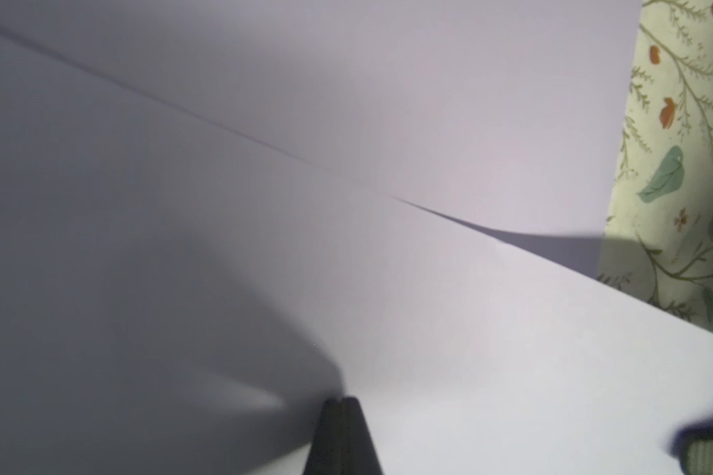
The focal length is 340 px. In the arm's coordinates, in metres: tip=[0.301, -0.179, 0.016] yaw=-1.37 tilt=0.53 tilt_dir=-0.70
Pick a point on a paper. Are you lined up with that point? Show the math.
Paper: at (531, 385)
Going straight down, the gripper lands at: (335, 410)
Error right in the image ≈ 0.073 m
Error up in the image ≈ -0.009 m (measured in the arm's xy plane; from this camera angle, the point appears above the landing spot)
Image right, in the arm's axes = (cos(yaw), sin(yaw)) = (cos(-1.37), sin(-1.37)) = (0.199, -0.980)
Image up, in the arm's axes = (-sin(yaw), cos(yaw)) = (0.980, 0.199)
Move = error right × image right + error up × image up = 0.073 × (0.199, -0.980) + (-0.009) × (0.980, 0.199) = (0.006, -0.073) m
New position = tip + move = (0.301, -0.179) + (0.006, -0.073) = (0.307, -0.252) m
Distance to move = √(0.006² + (-0.073)²) = 0.073 m
Lined up (within 0.02 m)? 0.073 ≥ 0.02, so no
